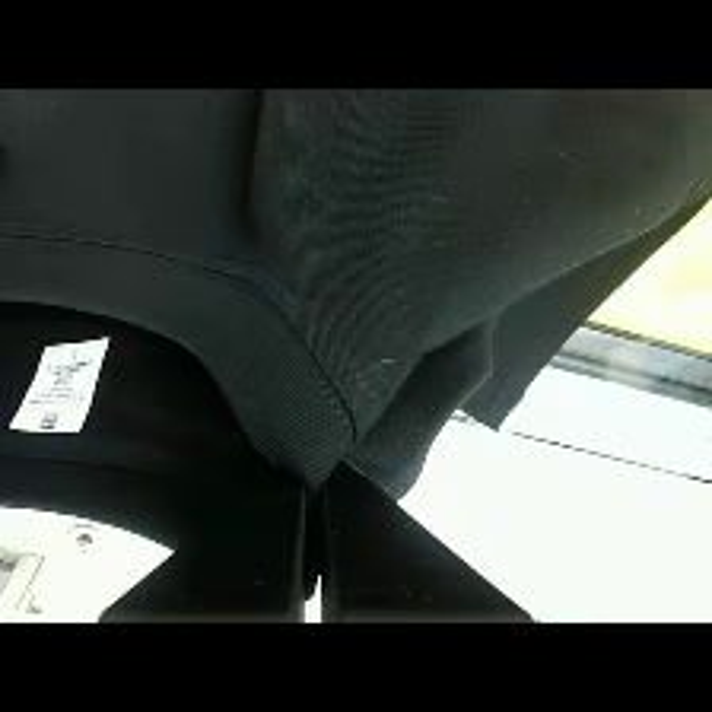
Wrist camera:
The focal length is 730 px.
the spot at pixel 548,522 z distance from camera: 0.411 metres
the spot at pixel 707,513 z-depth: 0.405 metres
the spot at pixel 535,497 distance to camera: 0.406 metres
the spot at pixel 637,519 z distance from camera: 0.410 metres
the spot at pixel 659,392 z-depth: 0.388 metres
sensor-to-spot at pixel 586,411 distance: 0.389 metres
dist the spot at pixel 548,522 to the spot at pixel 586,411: 0.068 metres
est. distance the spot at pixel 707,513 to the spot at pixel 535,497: 0.095 metres
